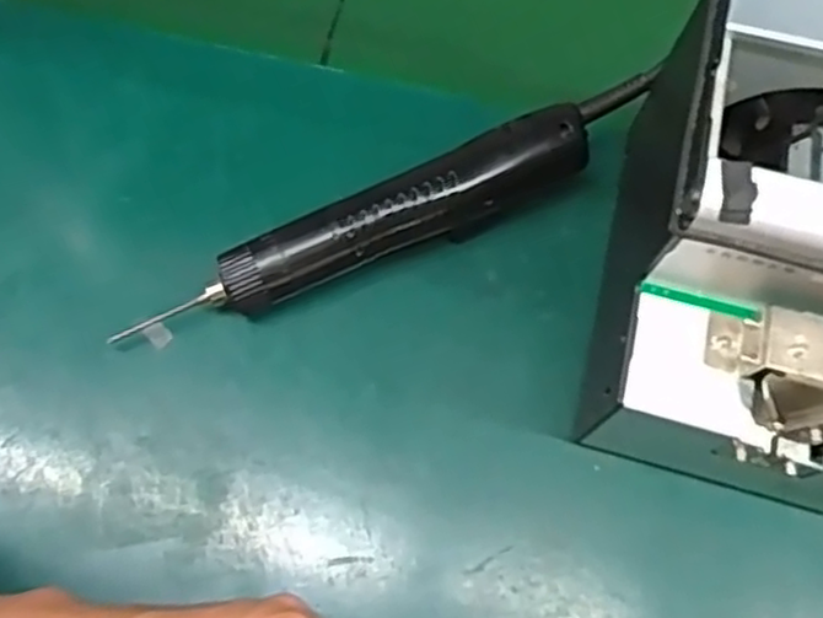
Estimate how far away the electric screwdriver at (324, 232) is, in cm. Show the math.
Opposite edges: (111, 343), (586, 127)
True size across the line of sight ~ 26.7 cm
Apparent size = sqrt((586 - 111)**2 + (343 - 127)**2) = 522 px
Focal length ~ 830 px
Depth = focal length * true size / apparent size = 830 * 26.7 / 522 = 42.5 cm
